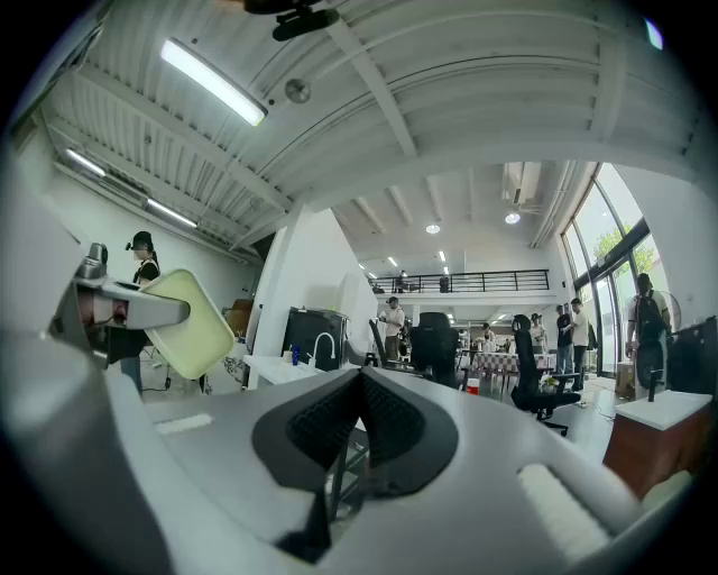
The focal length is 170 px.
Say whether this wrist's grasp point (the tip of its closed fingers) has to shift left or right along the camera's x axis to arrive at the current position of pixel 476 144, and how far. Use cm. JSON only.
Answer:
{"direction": "right", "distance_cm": 91.9}

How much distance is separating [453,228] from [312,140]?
625.7 centimetres

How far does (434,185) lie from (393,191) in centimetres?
140.7

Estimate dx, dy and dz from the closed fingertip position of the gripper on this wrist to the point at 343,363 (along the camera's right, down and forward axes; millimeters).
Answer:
(-198, 849, 1712)

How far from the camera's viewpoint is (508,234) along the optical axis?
4862 mm

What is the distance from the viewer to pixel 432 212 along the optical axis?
19.887 ft

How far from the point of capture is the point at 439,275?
6.106 m

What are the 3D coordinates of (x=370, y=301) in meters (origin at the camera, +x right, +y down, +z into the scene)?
(0.265, 0.510, 4.945)

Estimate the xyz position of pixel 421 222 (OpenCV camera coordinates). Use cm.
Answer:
(250.3, -258.4, 667.5)

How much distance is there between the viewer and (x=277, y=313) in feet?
5.464

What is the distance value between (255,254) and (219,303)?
1601 mm

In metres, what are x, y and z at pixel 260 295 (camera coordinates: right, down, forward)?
(-1.497, 0.173, 2.288)

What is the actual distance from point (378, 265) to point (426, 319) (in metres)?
6.523

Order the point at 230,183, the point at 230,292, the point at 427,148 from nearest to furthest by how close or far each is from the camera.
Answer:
the point at 427,148 → the point at 230,183 → the point at 230,292

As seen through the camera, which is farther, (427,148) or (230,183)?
(230,183)

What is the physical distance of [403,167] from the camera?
1.310m

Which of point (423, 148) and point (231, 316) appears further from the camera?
point (231, 316)

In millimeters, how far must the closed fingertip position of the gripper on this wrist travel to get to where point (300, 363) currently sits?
1594

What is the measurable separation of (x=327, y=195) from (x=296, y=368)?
180.1 cm

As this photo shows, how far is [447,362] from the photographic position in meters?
1.336

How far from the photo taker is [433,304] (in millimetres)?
5906

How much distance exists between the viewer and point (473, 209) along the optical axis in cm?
516.0

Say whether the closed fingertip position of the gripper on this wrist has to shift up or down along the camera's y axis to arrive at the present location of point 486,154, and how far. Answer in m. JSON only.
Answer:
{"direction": "up", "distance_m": 1.100}

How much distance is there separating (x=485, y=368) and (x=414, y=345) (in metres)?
1.626

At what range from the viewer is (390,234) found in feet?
24.320

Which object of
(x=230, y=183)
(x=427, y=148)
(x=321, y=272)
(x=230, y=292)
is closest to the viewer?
(x=427, y=148)

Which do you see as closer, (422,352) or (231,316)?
(422,352)
